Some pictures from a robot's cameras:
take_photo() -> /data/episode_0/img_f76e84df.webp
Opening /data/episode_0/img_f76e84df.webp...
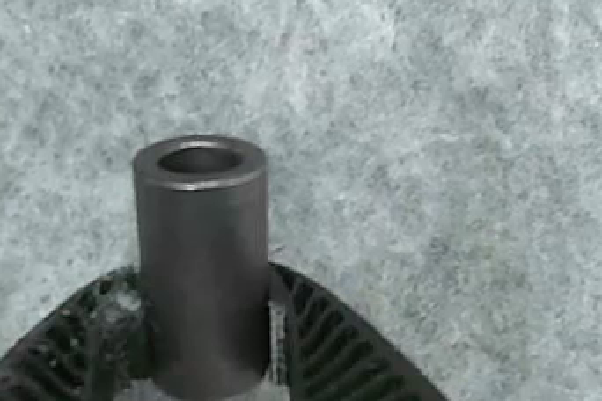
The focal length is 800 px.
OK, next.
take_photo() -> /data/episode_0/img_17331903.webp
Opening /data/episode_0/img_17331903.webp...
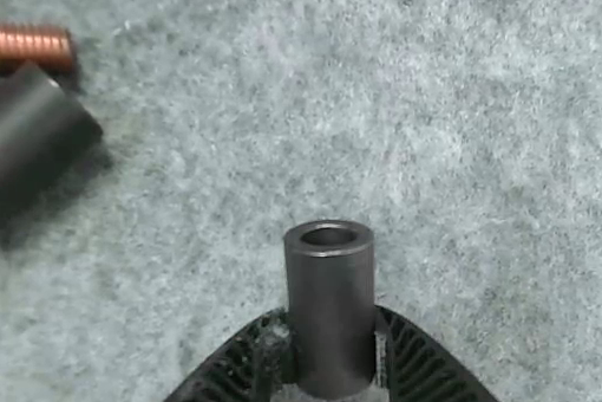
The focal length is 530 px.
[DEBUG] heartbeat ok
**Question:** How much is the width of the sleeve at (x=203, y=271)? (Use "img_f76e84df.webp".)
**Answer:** Approximately 1.8 centimeters.

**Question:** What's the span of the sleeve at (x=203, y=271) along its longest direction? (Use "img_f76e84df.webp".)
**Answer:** It measures roughly 3.9 centimeters.

